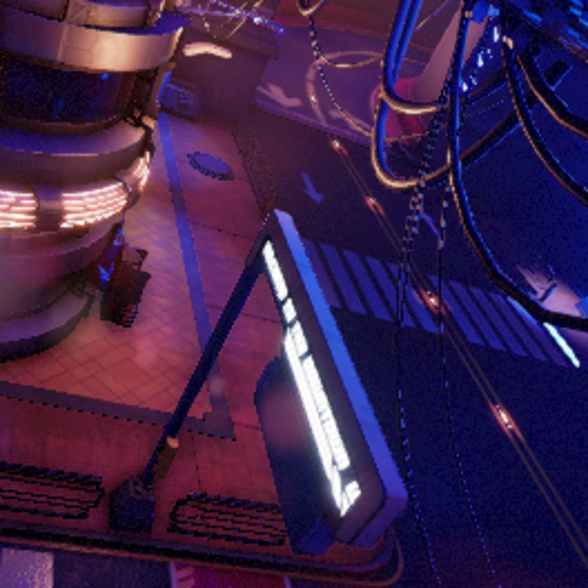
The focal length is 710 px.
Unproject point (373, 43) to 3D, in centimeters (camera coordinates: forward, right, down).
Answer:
(7119, 665, -2278)

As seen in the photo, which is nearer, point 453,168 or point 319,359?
point 319,359

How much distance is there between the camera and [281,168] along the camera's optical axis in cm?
3445

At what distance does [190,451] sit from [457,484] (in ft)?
27.0

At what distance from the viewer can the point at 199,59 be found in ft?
111

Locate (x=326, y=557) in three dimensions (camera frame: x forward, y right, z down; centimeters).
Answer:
(1547, 66, 588)

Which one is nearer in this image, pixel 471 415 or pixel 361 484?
pixel 361 484

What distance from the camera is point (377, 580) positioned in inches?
627

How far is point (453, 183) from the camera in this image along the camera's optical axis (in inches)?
358

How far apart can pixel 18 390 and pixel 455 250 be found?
2476 centimetres

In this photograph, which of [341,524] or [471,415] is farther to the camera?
[471,415]

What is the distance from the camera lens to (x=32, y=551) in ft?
40.5

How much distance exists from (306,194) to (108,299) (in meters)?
16.3

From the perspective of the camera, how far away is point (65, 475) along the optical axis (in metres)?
12.4

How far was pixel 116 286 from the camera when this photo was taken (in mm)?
18178

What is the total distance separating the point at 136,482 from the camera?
13.4 m

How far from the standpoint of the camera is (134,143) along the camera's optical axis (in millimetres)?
15206

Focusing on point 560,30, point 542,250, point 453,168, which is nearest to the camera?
point 560,30

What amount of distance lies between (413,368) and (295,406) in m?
16.5

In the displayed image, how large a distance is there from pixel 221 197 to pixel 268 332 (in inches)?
333

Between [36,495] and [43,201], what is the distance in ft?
18.1

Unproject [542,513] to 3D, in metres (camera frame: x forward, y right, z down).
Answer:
(21.04, 6.92, 6.37)

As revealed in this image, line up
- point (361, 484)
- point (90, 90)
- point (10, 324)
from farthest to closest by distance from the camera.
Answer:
1. point (10, 324)
2. point (90, 90)
3. point (361, 484)
